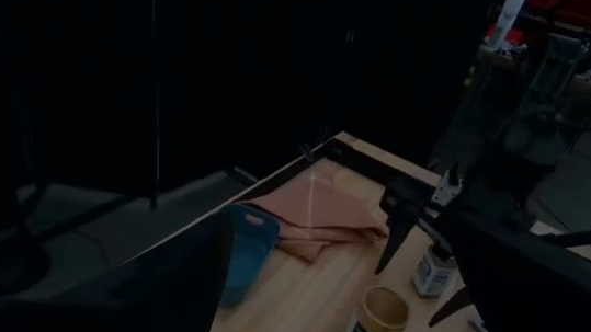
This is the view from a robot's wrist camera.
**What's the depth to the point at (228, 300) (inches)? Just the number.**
18.8

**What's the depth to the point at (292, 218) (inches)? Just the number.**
25.4

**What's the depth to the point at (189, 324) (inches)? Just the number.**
3.1

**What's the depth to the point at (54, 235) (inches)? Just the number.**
62.1

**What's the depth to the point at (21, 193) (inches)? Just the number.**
69.2

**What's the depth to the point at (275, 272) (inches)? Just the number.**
22.0

